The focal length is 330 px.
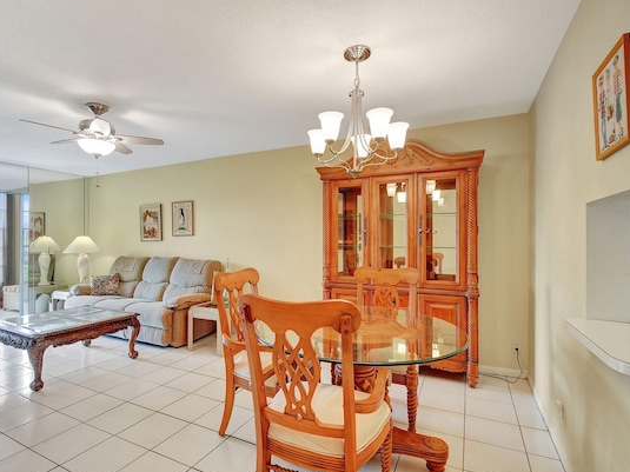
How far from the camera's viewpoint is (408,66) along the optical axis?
7.42ft

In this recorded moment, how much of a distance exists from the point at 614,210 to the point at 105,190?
6.50 meters

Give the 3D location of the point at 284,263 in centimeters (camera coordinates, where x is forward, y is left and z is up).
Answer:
(417, 40, -34)

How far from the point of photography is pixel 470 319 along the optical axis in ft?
9.81

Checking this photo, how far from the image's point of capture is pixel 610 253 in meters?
1.60

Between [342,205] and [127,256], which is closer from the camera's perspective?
[342,205]

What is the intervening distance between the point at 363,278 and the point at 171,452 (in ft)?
5.87

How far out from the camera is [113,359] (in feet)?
11.6

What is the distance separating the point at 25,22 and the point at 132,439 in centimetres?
254

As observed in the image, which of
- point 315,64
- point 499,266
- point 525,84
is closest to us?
point 315,64

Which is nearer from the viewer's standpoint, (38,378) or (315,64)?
(315,64)

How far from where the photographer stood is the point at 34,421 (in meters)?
2.26

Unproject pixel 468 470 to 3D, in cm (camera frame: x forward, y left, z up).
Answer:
(193, -85, -131)

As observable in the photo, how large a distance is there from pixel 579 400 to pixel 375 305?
1.34 metres

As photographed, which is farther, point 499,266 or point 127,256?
point 127,256

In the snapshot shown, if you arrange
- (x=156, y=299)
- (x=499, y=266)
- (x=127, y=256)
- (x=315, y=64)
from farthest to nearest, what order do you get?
(x=127, y=256), (x=156, y=299), (x=499, y=266), (x=315, y=64)

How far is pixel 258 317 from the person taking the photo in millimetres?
1302

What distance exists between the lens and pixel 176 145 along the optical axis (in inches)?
157

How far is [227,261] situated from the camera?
15.0 ft

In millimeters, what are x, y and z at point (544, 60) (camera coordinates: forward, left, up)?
(2239, -1482, 1142)

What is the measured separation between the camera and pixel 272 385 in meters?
2.25

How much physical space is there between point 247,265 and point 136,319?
4.85 ft

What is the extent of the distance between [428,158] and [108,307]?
4.16 m
